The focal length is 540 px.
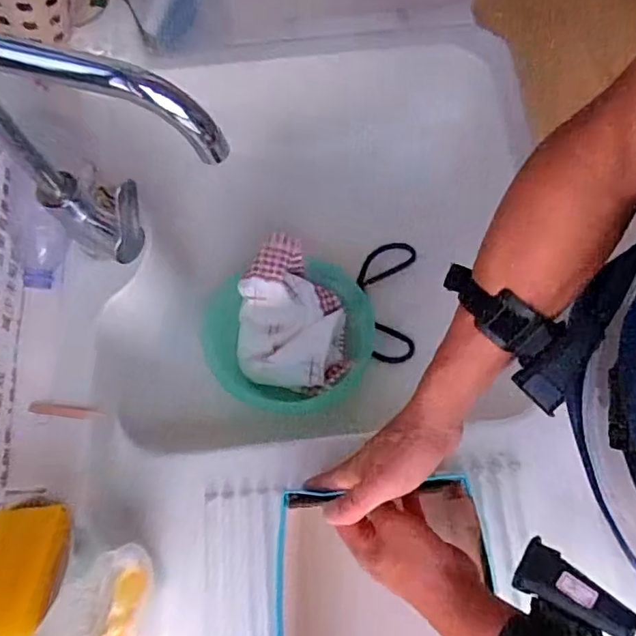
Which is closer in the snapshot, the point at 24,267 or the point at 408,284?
the point at 24,267

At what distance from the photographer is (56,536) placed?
18.51 inches

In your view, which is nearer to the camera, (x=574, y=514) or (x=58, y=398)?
(x=574, y=514)

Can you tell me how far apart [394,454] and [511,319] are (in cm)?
13.7

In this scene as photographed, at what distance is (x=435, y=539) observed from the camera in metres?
0.433

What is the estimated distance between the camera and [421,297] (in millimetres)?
794

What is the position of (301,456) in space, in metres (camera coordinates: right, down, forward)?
(-0.018, 0.154, 0.605)

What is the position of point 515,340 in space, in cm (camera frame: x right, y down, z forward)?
(14.5, 1.6, 39.2)

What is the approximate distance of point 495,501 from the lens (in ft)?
1.810

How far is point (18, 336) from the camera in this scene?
60.3 cm

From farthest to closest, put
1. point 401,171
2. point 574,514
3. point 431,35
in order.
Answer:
point 401,171, point 431,35, point 574,514

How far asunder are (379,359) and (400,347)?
3.6 cm

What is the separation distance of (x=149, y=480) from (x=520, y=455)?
0.400 metres

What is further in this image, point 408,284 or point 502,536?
point 408,284

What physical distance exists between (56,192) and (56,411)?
0.234 metres

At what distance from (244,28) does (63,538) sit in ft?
2.111

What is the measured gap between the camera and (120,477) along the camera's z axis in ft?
1.947

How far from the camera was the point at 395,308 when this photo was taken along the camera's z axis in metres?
0.782

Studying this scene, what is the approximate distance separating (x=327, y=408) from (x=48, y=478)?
0.334 meters

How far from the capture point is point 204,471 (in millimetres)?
617

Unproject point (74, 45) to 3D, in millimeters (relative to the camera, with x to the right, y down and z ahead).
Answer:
(-303, -339, 676)

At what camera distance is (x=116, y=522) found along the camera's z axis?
573 millimetres

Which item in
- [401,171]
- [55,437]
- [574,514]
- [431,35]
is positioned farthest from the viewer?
[401,171]
